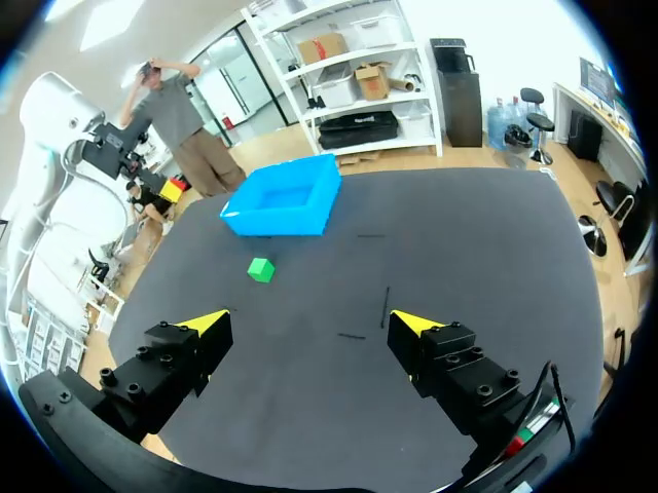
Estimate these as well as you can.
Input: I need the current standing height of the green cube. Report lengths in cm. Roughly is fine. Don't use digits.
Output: three centimetres
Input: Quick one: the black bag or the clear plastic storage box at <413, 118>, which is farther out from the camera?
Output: the black bag
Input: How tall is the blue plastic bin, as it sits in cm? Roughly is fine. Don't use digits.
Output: seven centimetres
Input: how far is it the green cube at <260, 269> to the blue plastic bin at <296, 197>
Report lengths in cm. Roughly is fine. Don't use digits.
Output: twenty-one centimetres
